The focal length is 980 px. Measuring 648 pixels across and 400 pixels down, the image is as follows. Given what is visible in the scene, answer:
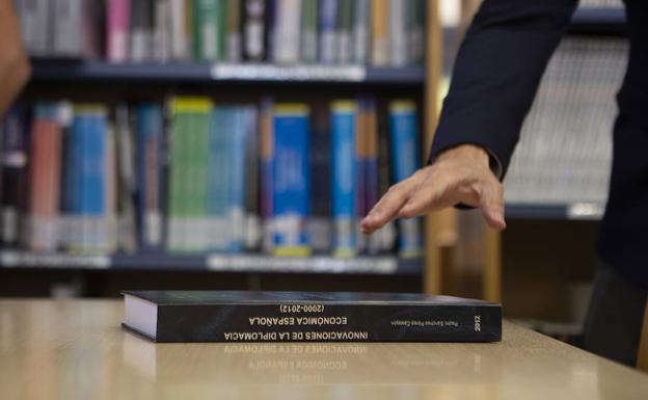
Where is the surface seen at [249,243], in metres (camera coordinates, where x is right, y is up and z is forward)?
(-0.16, -0.09, 2.07)

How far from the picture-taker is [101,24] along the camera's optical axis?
2.17 m

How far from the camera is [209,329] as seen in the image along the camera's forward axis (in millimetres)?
697

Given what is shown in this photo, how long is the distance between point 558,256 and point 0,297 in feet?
4.50

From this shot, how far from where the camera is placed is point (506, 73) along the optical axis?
1.15 meters

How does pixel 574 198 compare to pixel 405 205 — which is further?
pixel 574 198

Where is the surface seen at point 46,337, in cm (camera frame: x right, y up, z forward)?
(-22, -11, 76)

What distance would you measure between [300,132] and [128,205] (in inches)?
16.0

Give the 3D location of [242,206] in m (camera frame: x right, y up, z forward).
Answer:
(-0.17, -0.01, 2.10)

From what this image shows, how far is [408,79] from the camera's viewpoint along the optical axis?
210 centimetres

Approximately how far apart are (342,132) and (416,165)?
0.18 metres

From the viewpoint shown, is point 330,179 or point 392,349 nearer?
point 392,349

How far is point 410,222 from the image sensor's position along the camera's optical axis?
2.11 meters

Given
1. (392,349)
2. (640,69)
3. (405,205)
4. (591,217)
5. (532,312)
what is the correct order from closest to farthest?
(392,349) < (405,205) < (640,69) < (591,217) < (532,312)

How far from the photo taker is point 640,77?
47.6 inches

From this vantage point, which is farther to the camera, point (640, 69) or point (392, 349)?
point (640, 69)

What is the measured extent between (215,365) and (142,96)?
6.03 ft

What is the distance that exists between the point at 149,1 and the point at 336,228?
0.63 meters

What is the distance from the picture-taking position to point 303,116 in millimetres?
2137

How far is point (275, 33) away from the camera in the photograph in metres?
2.10

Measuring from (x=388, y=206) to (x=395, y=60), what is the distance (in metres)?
1.23

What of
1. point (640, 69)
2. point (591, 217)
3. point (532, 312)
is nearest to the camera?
point (640, 69)

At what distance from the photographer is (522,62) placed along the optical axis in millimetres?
1165
